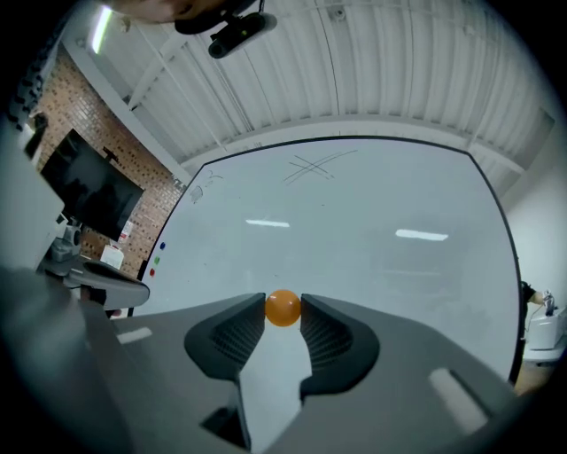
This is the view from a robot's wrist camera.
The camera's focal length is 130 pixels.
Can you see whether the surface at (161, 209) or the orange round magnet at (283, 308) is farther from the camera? The surface at (161, 209).
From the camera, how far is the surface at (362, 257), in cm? 20.2cm.
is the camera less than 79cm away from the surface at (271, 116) No.
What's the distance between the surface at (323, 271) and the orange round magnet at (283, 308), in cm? 13.1cm.
